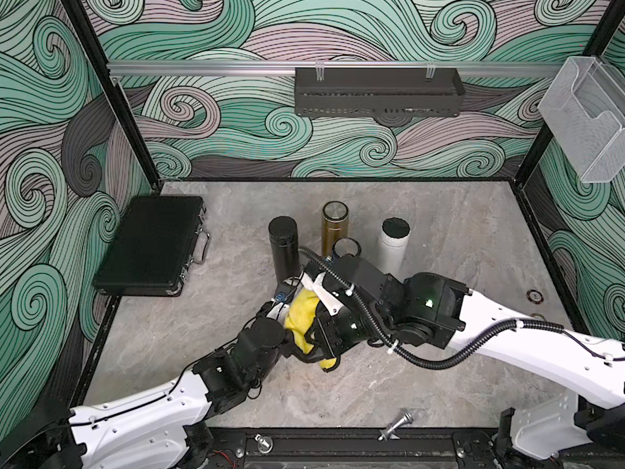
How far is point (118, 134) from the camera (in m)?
1.08
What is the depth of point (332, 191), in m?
1.22
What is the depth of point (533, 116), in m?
1.11
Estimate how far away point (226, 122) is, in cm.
111.6
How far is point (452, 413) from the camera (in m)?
0.80
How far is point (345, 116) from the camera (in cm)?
107.6
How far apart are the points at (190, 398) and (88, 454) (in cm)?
13.8
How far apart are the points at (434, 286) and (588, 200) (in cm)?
74.8
